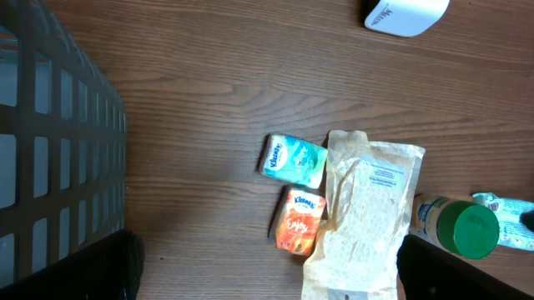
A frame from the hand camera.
- How far ahead, along the approach direction, is the orange pack @ column 297, row 220 from the gripper fingers, in centimeters? Just the number.
= 19.0
- In order to align with the bottle @ column 456, row 224, should the arm translate left or right?
= right
- How far should the hand move laterally to line up with the teal packet @ column 294, row 159, in centimeters? Just the number. Use signs: + is left.
= -3.1
- Depth to the bottle @ column 456, row 224, please. Report lengths in centimeters. Just the number.
= 31.1
- I need to center on the orange pack @ column 297, row 220. Shift left or right?
= right
